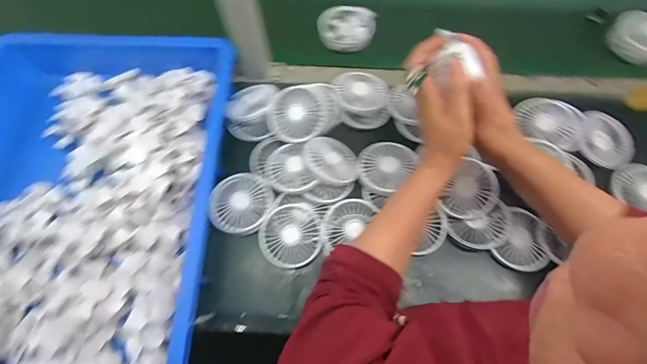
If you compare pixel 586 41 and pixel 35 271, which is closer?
pixel 35 271

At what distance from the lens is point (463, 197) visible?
482 mm

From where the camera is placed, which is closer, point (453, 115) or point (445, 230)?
point (453, 115)

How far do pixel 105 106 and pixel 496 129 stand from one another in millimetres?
569

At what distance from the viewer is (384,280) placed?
38.7 centimetres

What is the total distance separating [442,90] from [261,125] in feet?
0.96

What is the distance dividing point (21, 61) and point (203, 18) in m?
0.31

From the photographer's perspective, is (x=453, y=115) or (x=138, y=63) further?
(x=138, y=63)

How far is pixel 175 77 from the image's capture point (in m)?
0.55

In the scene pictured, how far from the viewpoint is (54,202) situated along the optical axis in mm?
493

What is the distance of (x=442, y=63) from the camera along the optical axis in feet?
1.17

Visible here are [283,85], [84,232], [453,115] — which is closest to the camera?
[453,115]

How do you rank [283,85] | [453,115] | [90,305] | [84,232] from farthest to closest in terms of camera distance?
[283,85] → [84,232] → [90,305] → [453,115]

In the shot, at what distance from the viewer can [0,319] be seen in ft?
1.42

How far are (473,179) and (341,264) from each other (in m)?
0.24

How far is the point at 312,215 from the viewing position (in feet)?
1.61

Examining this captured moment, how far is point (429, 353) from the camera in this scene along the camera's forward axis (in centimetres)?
21.9

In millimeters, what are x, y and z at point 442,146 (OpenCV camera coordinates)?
(133, -40, 377)

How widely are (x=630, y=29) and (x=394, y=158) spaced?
1.610ft

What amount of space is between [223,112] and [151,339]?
0.34 metres

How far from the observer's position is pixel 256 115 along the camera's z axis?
1.766ft

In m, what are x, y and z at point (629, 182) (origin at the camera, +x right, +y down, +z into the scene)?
(0.456, 0.001, 0.502)

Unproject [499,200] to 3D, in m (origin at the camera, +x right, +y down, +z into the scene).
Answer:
(0.260, 0.027, 0.498)
